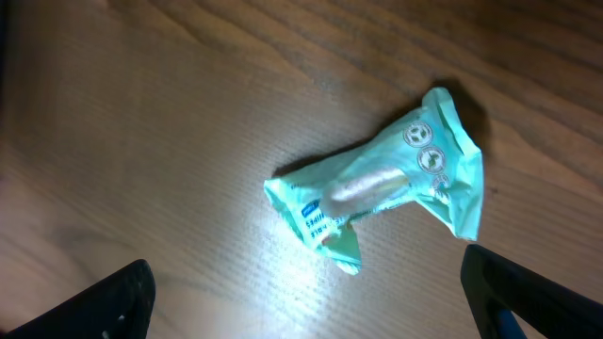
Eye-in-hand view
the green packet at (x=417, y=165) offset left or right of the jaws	Right: 5.8 cm.
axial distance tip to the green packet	6.6 cm.
